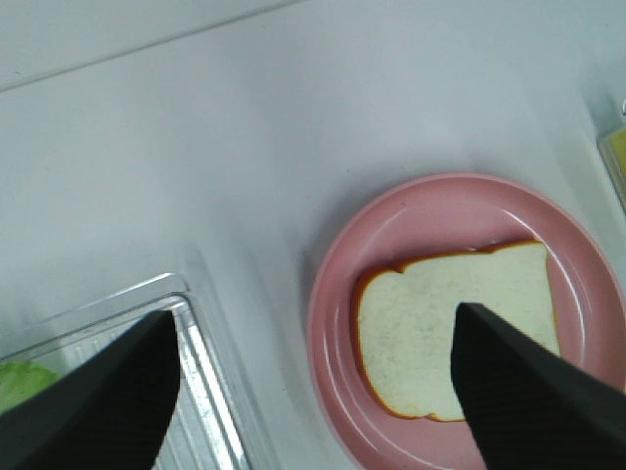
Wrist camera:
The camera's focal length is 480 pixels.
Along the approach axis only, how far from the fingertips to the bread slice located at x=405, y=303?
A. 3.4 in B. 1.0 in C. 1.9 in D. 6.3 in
D. 6.3 in

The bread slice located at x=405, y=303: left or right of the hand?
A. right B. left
A. right

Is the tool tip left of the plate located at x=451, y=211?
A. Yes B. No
A. Yes

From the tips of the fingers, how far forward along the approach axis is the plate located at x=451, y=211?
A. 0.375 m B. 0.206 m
B. 0.206 m

